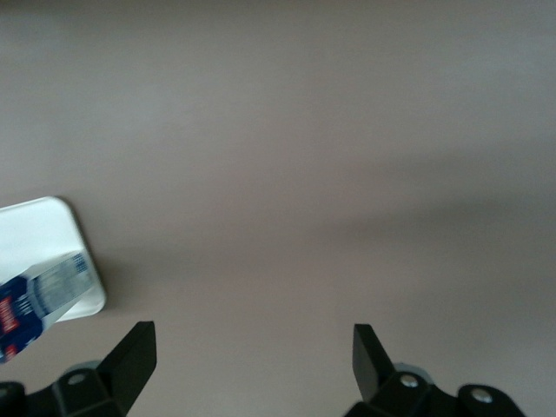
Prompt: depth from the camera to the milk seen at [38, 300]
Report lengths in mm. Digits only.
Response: 483

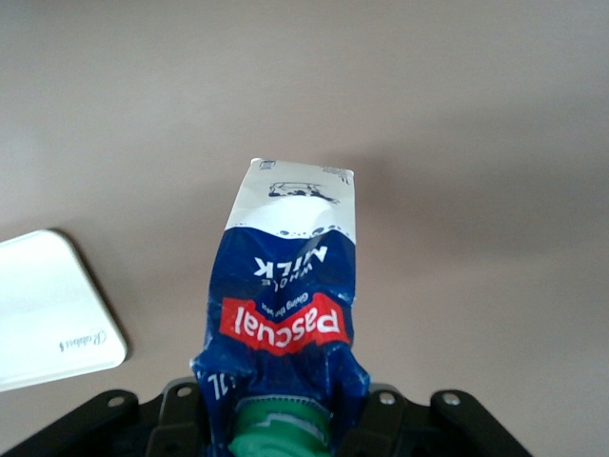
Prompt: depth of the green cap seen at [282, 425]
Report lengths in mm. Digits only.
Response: 103

